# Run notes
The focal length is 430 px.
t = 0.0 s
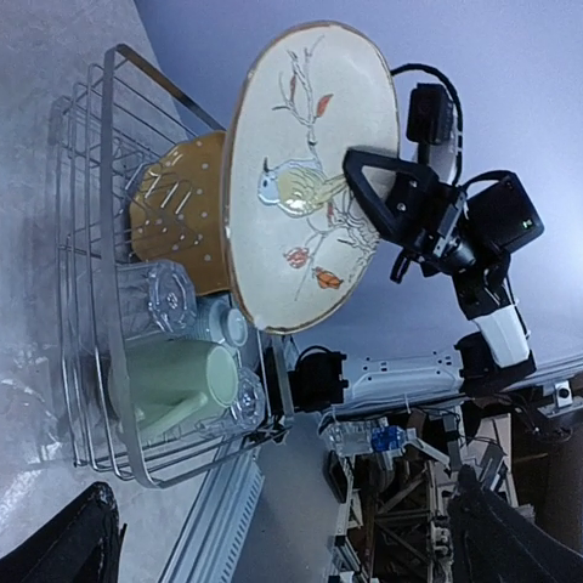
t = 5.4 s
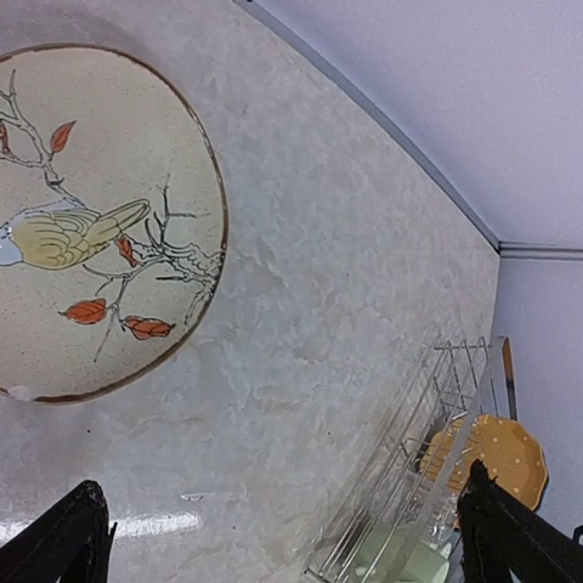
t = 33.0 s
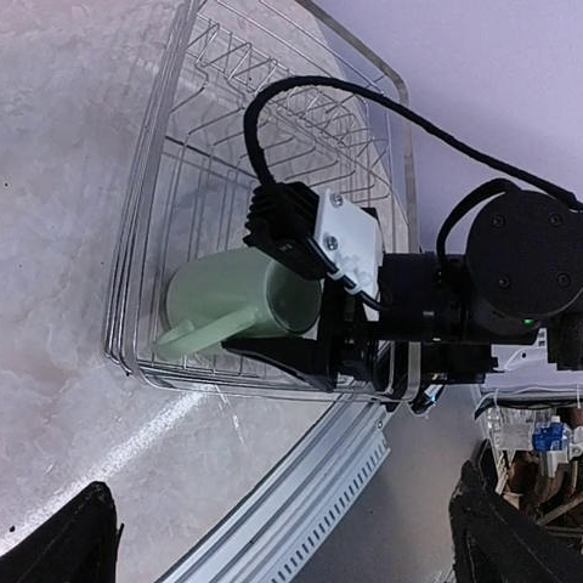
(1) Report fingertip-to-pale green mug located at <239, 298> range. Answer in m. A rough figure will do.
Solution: It measures 0.20 m.
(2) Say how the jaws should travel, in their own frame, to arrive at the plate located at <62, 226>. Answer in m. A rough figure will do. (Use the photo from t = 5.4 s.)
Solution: You'd move 0.12 m left, 0.03 m up and 0.15 m forward.
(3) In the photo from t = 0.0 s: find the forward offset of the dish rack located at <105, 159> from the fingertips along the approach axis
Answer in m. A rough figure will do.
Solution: Something like 0.27 m.
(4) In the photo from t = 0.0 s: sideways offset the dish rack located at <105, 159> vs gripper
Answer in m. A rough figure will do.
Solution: Roughly 0.14 m left for the dish rack located at <105, 159>.
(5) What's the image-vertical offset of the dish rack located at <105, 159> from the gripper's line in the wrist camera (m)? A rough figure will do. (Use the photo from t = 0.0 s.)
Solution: 0.04 m up in the tool frame.
